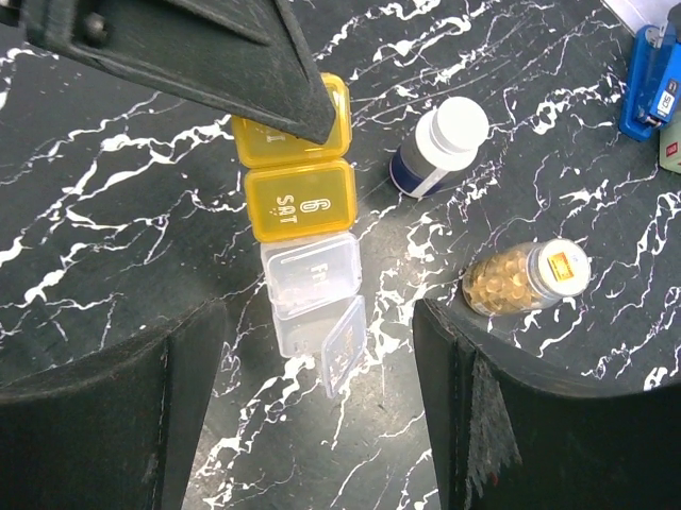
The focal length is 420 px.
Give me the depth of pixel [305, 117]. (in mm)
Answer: About 139 mm.
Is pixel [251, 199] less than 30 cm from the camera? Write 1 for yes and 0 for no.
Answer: 1
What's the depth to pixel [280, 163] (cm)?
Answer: About 15.1 cm.
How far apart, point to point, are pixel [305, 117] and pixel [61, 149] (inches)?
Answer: About 10.4 in.
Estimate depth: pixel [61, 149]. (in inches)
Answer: About 12.2 in.
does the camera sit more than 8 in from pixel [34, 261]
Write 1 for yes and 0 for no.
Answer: 1
